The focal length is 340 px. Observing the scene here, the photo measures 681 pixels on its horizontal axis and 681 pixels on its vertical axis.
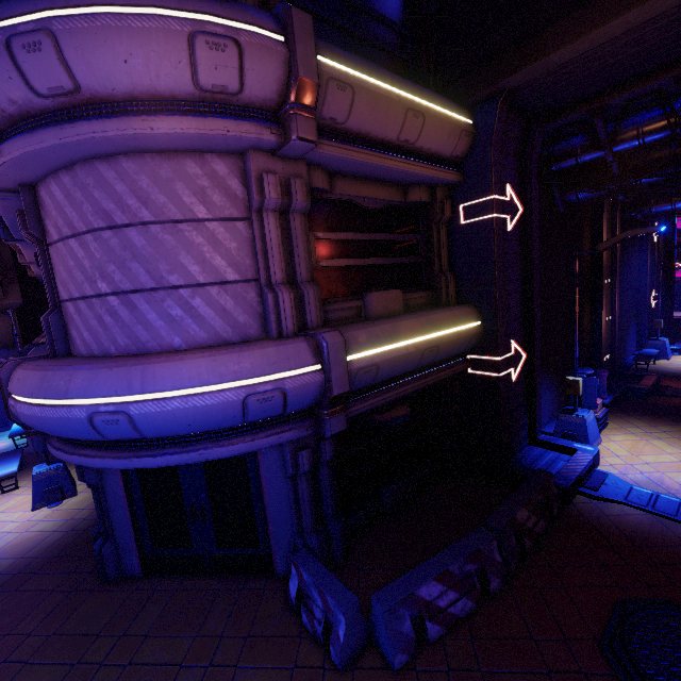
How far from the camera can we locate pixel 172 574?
699 cm

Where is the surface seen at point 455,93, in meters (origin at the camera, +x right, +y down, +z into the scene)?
(2.62, -5.62, 7.73)

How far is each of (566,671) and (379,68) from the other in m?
9.74

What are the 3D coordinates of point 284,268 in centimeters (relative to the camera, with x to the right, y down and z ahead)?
(-96, -124, 586)

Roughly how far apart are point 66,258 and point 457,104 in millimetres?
8400

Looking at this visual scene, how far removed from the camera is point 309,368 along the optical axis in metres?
5.36

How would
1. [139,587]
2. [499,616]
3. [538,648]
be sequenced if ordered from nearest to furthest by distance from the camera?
[538,648], [499,616], [139,587]

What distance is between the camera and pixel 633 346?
1939cm

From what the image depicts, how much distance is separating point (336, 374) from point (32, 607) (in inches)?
296

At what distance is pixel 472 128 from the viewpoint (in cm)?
786

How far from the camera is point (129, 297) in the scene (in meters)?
5.40

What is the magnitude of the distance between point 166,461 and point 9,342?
2017cm

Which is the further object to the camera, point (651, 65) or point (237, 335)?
point (651, 65)

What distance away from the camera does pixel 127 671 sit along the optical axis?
17.0 ft

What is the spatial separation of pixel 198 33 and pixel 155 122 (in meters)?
1.18

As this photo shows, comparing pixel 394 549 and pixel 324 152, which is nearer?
pixel 324 152

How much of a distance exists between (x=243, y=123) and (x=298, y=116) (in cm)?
82

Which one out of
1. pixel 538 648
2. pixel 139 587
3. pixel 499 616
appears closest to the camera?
pixel 538 648

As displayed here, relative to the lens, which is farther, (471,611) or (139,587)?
(139,587)

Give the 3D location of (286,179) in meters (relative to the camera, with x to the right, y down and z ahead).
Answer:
(-0.91, -2.72, 5.74)

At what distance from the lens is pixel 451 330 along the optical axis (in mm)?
7836

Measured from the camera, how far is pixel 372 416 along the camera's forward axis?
8.05m

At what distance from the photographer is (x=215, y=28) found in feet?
14.1
